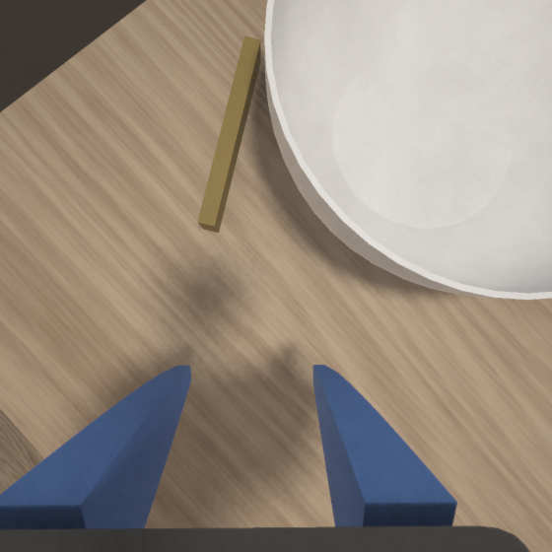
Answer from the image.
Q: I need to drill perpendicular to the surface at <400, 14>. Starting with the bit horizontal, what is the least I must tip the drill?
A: roughly 51°
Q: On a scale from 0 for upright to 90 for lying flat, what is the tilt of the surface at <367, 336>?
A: roughly 90°
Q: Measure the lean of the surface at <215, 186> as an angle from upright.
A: roughly 90°
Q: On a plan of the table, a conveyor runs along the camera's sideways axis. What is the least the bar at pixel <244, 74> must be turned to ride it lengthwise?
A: roughly 77°
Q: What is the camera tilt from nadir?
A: roughly 5°
